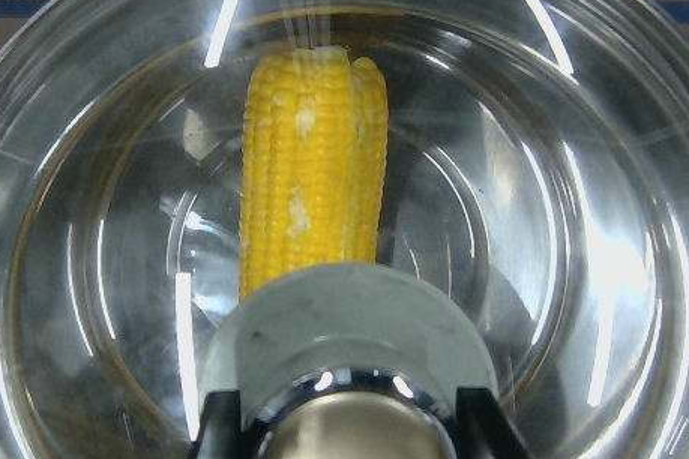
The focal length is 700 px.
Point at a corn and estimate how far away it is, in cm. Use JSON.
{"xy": [311, 168], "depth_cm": 23.2}
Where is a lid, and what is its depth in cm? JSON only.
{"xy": [623, 192], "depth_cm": 22.4}
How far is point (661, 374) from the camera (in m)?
0.22
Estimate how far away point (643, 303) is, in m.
0.23
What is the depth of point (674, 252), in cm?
21.3
